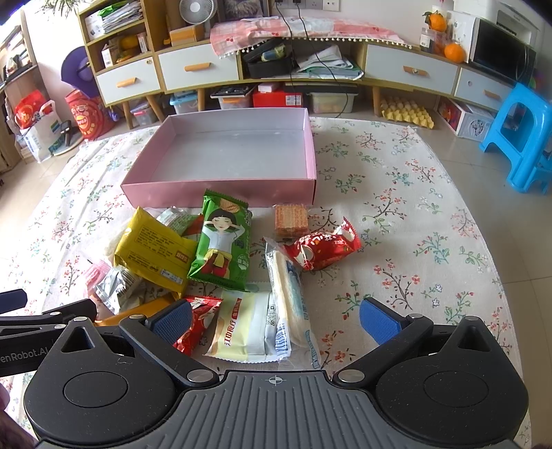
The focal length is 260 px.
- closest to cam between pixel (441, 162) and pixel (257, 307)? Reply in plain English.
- Pixel (257, 307), it seems.
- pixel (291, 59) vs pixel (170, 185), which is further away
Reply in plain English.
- Looks like pixel (291, 59).
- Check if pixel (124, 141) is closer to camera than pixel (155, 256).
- No.
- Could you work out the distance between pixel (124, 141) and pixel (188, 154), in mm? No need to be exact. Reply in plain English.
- Looks like 203mm.
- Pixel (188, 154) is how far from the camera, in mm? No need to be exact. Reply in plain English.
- Around 392mm.
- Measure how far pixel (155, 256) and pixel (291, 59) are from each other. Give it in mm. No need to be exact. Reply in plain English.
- They're about 1070mm apart.
